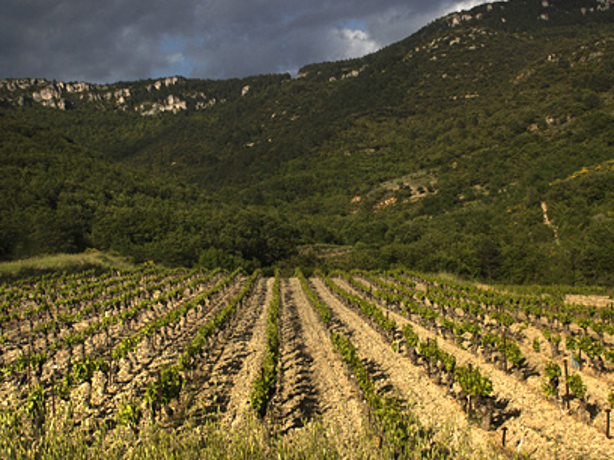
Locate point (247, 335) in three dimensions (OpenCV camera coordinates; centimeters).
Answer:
(-271, 477, 2032)

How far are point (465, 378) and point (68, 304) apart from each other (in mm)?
24157

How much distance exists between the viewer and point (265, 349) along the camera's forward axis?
17040 mm

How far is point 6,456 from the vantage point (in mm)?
3781

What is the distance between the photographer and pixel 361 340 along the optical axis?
1925 cm

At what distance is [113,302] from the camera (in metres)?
27.1

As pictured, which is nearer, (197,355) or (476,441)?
(476,441)

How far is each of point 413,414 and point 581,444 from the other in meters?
3.22

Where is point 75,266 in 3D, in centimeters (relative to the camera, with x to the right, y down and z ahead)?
(-2448, 385, 4714)

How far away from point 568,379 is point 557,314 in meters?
11.8

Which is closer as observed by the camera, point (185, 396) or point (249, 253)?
point (185, 396)

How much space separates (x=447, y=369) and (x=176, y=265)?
169 ft

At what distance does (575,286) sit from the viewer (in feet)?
138

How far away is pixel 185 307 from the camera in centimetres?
2404

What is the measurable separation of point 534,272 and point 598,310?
25.3 m

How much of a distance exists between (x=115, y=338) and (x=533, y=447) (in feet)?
51.9

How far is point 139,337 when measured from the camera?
54.1 ft

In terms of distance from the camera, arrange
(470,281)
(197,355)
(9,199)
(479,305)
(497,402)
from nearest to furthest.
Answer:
(497,402)
(197,355)
(479,305)
(470,281)
(9,199)

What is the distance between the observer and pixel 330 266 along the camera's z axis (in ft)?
219

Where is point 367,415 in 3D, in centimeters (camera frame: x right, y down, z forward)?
(134, 408, 999)

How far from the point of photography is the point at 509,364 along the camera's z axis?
15.0m

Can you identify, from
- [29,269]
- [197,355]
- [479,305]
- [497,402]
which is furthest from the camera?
[29,269]

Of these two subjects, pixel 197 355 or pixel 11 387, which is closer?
pixel 11 387
